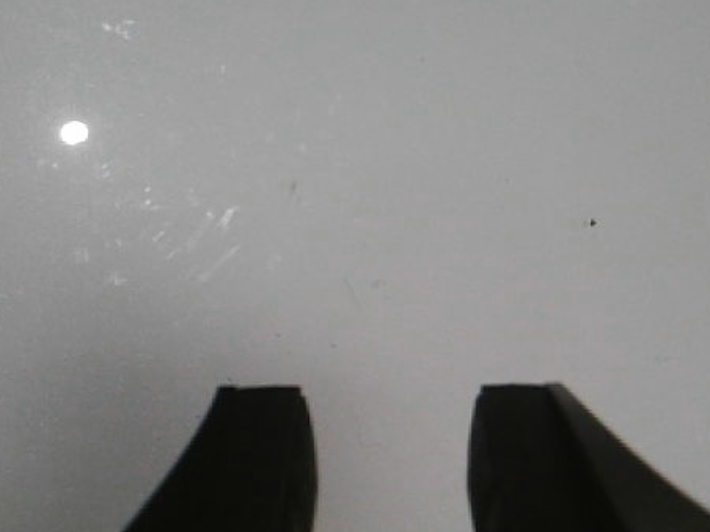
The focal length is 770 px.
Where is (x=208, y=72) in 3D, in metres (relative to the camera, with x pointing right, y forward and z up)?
(-0.075, 0.394, 0.099)

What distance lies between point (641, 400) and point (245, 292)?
7.36 inches

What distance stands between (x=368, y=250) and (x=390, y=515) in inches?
4.67

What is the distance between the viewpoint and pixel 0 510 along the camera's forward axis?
1.015 ft

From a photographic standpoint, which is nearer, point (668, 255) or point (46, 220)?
point (46, 220)

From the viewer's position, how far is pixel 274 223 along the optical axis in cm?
36.6

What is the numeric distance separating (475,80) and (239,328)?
0.603 ft

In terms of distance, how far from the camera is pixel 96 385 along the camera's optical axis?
330 mm

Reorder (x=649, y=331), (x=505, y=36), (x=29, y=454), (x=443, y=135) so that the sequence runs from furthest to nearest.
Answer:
(x=505, y=36)
(x=443, y=135)
(x=649, y=331)
(x=29, y=454)

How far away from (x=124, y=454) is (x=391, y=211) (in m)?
0.161

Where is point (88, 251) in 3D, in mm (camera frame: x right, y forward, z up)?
(-119, 351, 7)

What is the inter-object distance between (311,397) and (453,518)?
0.254 feet

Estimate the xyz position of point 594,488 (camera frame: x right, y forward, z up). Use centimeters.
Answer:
(2.5, 8.2, -2.3)

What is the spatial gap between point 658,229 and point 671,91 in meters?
0.088

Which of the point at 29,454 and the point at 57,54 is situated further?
the point at 57,54

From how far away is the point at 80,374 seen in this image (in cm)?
33.1

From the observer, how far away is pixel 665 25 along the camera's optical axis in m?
0.440

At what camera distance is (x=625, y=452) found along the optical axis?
87mm

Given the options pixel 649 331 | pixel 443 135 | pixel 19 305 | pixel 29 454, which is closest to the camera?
pixel 29 454

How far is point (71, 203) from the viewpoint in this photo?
35.9cm

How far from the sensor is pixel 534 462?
9.2cm

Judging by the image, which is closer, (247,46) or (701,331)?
(701,331)

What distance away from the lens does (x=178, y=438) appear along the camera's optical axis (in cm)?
32.6
